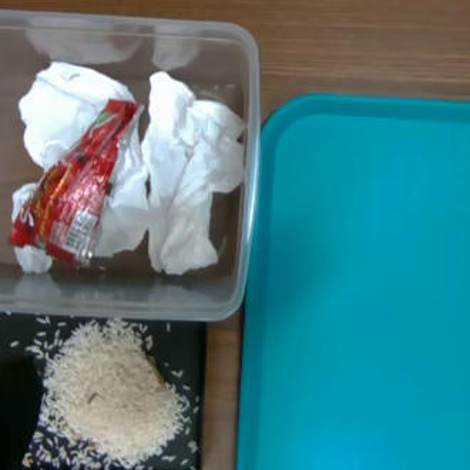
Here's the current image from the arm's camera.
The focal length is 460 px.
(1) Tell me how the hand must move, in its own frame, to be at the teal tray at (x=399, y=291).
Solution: right 0.111 m; down 0.150 m; forward 0.242 m
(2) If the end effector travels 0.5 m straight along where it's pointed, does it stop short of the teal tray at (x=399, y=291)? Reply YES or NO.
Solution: NO
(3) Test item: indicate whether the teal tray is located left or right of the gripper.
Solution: right
